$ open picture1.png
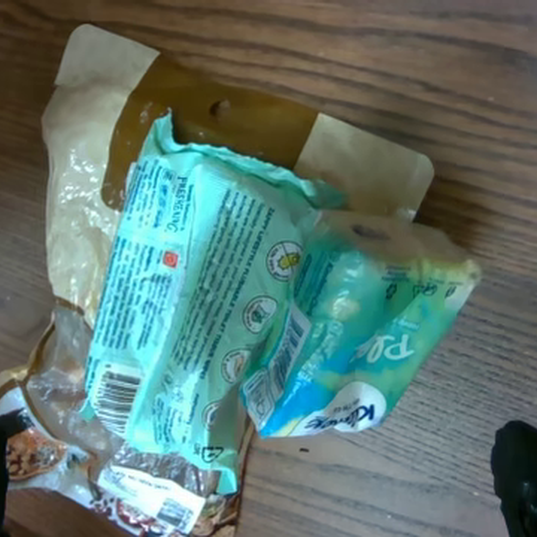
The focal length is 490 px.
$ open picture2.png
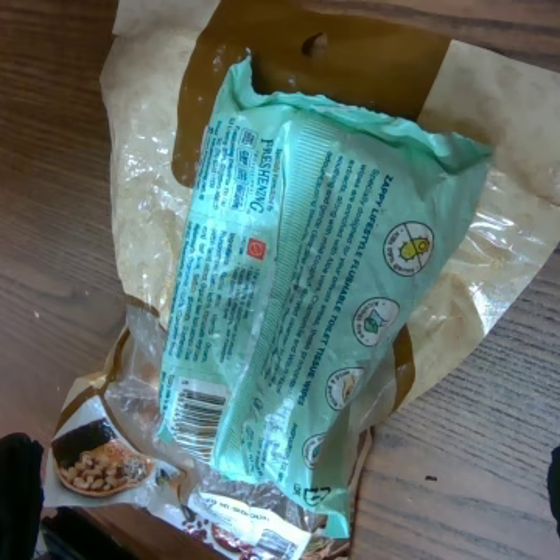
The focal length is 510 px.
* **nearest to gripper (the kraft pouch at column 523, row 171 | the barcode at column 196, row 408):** The barcode
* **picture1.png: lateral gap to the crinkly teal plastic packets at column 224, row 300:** Left: 1.3 cm
